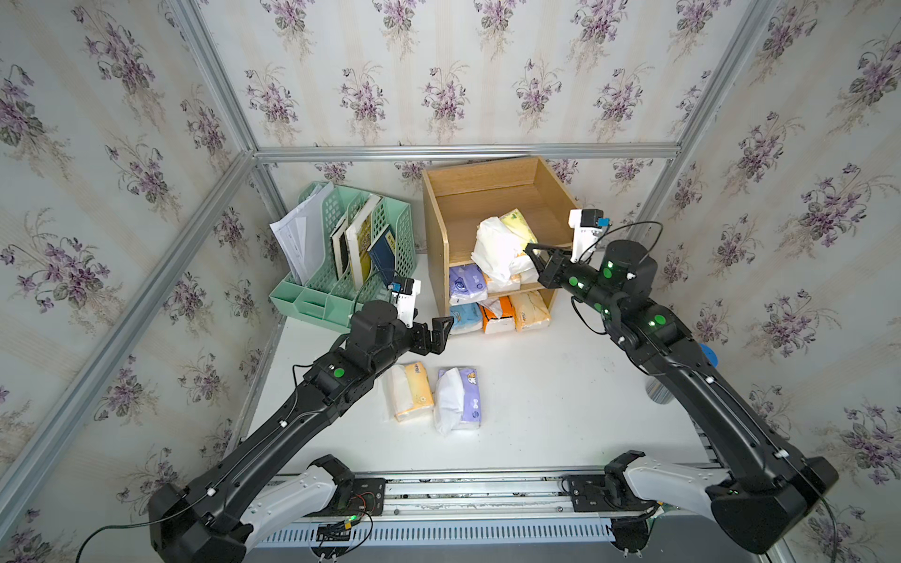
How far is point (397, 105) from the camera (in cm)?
89.2
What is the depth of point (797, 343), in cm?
68.2
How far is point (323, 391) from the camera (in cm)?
48.8
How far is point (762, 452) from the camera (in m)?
0.395
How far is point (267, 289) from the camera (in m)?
1.015
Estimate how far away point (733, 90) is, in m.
0.817
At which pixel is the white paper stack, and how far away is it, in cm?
(301, 234), 93.1 cm
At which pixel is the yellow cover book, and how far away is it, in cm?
(359, 233), 91.8 cm
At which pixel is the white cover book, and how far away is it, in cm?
(339, 238), 97.4 cm
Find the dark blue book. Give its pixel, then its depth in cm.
(383, 251), 103.0 cm
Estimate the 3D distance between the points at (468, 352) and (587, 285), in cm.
49.4
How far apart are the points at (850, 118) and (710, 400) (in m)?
0.584
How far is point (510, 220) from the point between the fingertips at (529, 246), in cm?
7.2
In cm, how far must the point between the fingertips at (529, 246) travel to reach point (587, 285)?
14.5
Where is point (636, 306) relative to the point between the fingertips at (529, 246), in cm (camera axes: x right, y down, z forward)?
12.2, 10.6, -15.8
